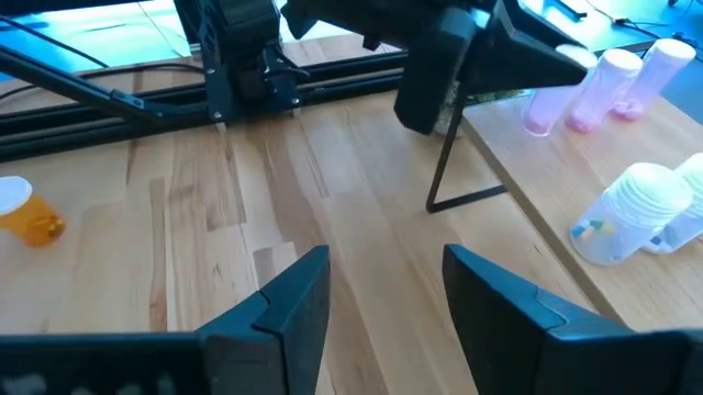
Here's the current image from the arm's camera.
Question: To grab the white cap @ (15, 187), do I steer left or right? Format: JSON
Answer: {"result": "left"}

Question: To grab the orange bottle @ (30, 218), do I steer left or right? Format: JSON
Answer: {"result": "left"}

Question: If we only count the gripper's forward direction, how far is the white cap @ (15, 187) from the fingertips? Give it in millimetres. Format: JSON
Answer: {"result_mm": 224}

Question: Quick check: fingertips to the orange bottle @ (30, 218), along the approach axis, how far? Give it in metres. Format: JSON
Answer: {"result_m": 0.224}

